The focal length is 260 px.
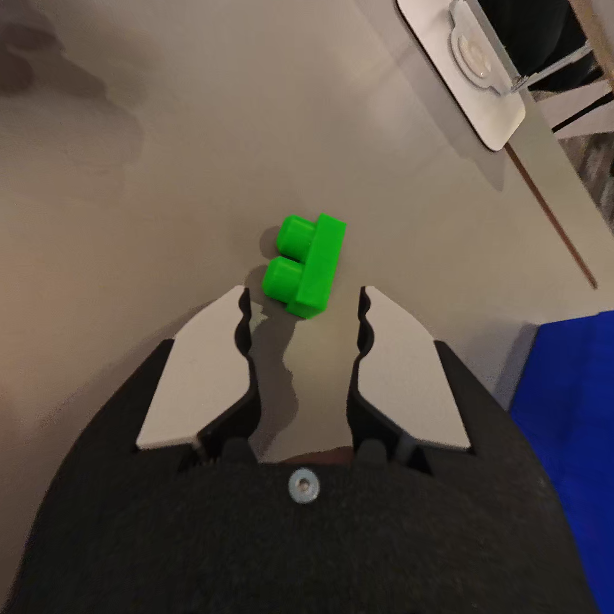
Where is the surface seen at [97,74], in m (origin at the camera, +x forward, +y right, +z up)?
(0.152, -0.124, 0.137)

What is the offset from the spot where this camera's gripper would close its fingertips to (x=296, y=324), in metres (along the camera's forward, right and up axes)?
(0.037, -0.007, -0.021)

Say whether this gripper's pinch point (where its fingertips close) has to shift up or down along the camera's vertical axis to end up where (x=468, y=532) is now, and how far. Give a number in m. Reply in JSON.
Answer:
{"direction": "down", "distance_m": 0.047}

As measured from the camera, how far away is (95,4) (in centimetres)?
15.8

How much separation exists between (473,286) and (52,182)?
344 millimetres

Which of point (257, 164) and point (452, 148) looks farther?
point (452, 148)

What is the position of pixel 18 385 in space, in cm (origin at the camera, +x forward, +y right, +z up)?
(11.7, -13.1, -3.6)

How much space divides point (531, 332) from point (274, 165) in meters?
0.340

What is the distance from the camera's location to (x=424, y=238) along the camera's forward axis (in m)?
0.253

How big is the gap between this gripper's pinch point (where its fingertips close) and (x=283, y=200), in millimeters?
87

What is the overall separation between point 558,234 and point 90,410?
22.39 inches

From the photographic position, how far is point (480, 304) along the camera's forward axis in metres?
0.273

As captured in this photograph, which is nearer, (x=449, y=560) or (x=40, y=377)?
(x=449, y=560)

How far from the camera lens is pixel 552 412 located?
0.229 metres

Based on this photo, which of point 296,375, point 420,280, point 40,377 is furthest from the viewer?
point 420,280

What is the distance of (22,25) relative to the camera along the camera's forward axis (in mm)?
140

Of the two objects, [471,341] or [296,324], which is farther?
[471,341]

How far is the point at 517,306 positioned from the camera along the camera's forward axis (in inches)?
11.93

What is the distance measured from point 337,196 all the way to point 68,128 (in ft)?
0.567

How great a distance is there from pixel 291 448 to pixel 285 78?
28.2 cm

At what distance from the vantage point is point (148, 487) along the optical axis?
0.171 feet

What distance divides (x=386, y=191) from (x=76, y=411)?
27.1 centimetres

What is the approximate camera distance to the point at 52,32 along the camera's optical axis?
0.476 feet

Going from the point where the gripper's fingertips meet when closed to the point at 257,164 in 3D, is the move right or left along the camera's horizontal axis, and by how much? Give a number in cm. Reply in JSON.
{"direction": "left", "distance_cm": 3.5}

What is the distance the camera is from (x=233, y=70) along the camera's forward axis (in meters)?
0.192

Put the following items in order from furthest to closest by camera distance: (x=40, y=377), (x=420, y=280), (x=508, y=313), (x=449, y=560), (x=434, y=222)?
(x=508, y=313), (x=434, y=222), (x=420, y=280), (x=40, y=377), (x=449, y=560)

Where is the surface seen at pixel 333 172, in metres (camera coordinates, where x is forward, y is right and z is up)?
(0.218, 0.022, 0.114)
